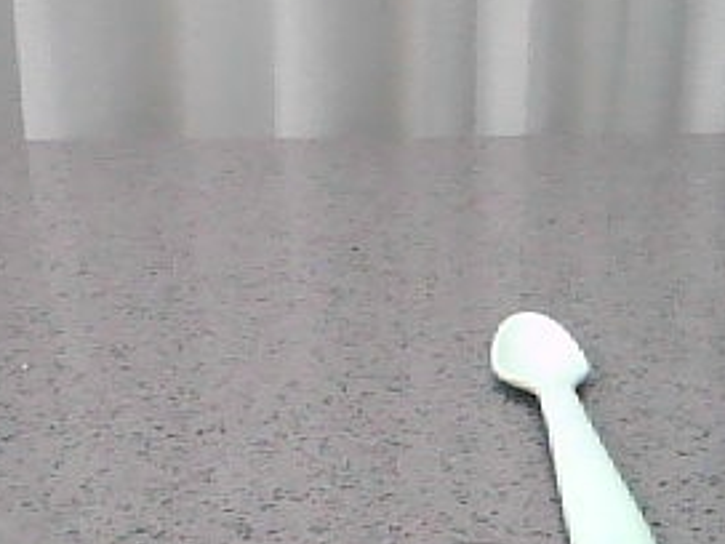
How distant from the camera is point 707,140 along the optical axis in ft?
2.503

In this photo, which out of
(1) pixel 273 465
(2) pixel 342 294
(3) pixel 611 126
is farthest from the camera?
(3) pixel 611 126

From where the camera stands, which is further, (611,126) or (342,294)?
(611,126)

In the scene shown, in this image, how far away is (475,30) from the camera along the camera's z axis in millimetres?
787

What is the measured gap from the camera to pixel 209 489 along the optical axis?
0.389 m

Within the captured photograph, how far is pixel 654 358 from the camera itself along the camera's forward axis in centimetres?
47.0

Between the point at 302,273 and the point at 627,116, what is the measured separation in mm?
330

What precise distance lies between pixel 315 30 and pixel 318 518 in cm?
45.0

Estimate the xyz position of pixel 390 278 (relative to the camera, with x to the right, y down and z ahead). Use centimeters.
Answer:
(1.2, 0.3, 55.3)

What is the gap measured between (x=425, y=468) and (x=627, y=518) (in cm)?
6.8

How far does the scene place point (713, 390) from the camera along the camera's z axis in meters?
0.445

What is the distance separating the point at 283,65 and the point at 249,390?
0.360 m

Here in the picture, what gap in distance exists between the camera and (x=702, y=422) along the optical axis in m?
0.422

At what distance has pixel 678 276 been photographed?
21.73 inches

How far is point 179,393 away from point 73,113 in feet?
1.230

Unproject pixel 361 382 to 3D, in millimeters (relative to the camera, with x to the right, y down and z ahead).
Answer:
(0, 39, 457)

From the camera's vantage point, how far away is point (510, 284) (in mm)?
545

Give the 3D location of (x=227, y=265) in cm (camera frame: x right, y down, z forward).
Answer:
(-5.8, -0.3, 57.1)

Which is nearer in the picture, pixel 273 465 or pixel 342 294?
pixel 273 465

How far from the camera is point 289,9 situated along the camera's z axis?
2.497 ft

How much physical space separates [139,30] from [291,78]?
10.2cm

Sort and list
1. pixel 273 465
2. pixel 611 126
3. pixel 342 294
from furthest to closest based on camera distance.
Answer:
pixel 611 126, pixel 342 294, pixel 273 465
